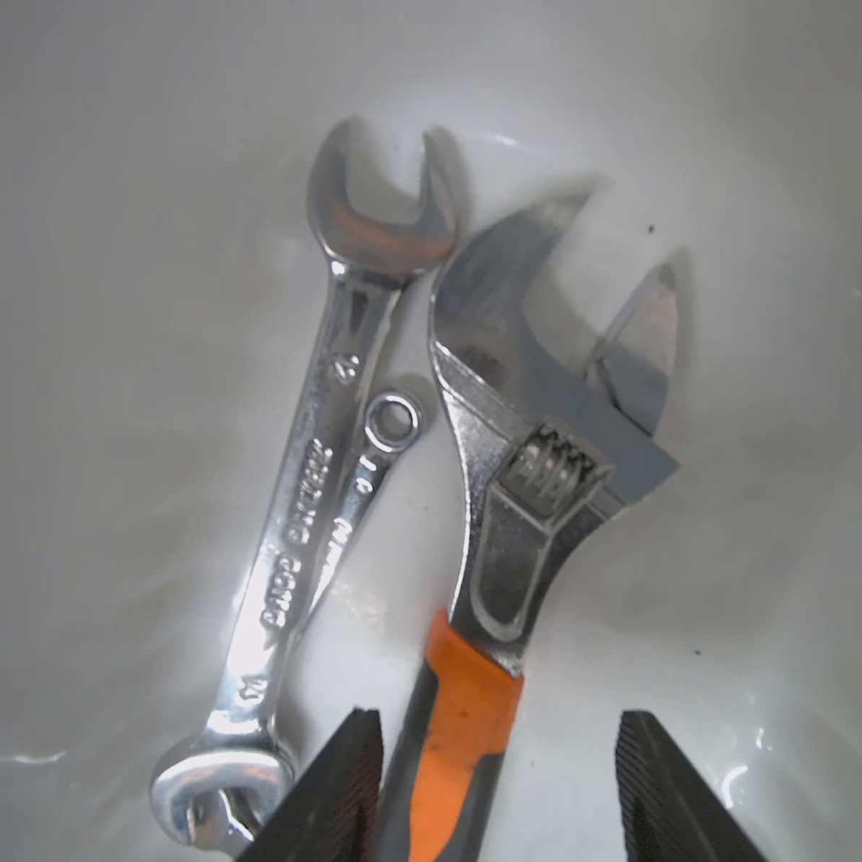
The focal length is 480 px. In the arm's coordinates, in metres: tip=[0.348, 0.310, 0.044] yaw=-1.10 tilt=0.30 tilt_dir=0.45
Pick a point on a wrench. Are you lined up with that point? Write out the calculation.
Wrench: at (233, 764)
Where the gripper would land: (506, 676)
Offset right in the image ≈ -0.070 m
Offset up in the image ≈ -0.030 m
Image right, in the arm's axes = (cos(yaw), sin(yaw)) = (cos(-1.10), sin(-1.10)) = (0.454, -0.891)
Image up, in the arm's axes = (-sin(yaw), cos(yaw)) = (0.891, 0.454)
Move = offset right * image right + offset up * image up = -0.070 * (0.454, -0.891) + (-0.030) * (0.891, 0.454) = (-0.059, 0.049) m
Goal = tip + move = (0.348, 0.310) + (-0.059, 0.049) = (0.289, 0.359) m
Distance to move = sqrt((-0.059)^2 + 0.049^2) = 0.077 m
Lined up (within 0.02 m)? 0.077 >= 0.02, so no
